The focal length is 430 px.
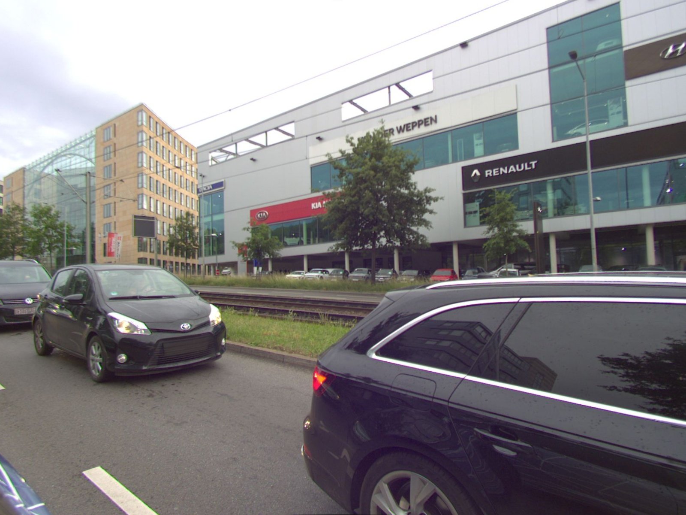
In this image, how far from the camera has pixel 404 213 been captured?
30.1 m

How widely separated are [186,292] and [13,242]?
287ft

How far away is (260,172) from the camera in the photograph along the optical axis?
2090 inches

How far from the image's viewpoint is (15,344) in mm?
8071

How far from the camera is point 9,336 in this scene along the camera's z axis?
9.11 metres

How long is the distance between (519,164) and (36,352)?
33.7 m

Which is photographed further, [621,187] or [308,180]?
[308,180]

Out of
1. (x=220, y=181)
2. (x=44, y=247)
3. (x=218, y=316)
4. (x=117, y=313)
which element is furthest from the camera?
(x=44, y=247)

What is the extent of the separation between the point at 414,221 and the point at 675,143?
17175 millimetres

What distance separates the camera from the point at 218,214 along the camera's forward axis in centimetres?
5863

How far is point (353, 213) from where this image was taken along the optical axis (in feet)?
96.2

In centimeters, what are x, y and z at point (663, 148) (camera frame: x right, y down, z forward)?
(2086, -687, 2794)

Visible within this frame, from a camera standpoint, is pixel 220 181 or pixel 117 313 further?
pixel 220 181

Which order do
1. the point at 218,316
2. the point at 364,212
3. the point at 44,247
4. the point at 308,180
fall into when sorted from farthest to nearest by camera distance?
the point at 44,247 > the point at 308,180 > the point at 364,212 > the point at 218,316

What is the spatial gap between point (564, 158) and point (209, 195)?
44911 mm

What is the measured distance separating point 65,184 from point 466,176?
2915 centimetres

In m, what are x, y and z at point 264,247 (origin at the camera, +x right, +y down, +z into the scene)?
(-6.97, -0.89, 38.04)

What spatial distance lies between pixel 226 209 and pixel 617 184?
4420cm

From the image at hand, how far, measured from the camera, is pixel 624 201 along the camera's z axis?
29409 mm

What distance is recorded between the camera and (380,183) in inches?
1120

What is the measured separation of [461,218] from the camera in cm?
3663

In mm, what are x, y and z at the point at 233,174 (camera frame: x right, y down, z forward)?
(-14472, -10728, 56595)

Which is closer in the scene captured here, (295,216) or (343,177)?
(343,177)
